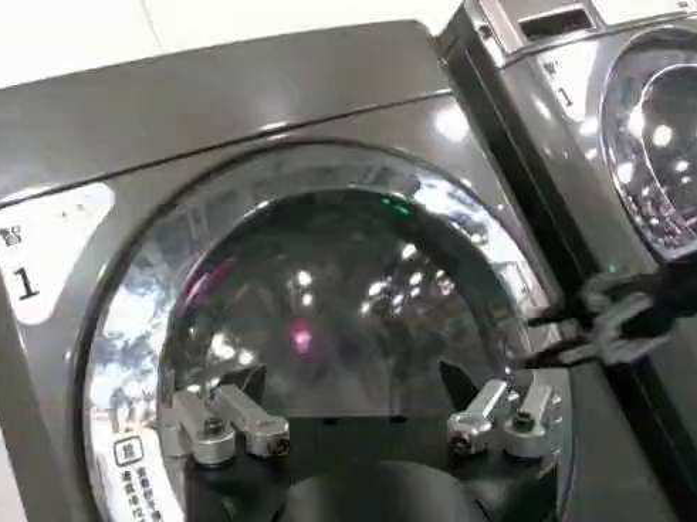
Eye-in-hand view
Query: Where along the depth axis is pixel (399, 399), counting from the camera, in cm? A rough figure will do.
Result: 54 centimetres
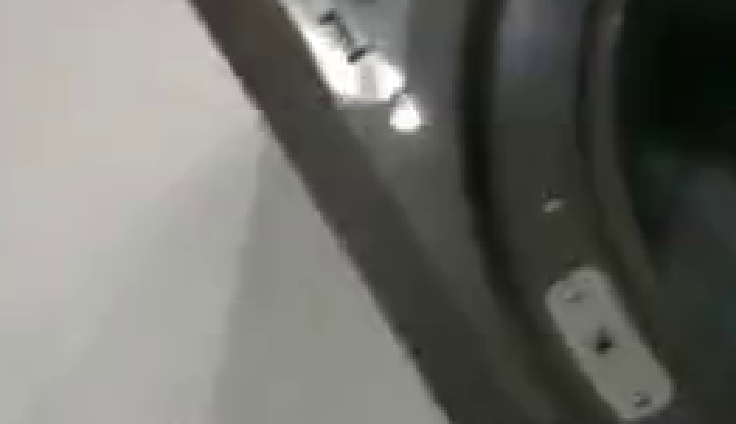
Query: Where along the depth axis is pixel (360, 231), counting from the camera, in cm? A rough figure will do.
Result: 50 centimetres
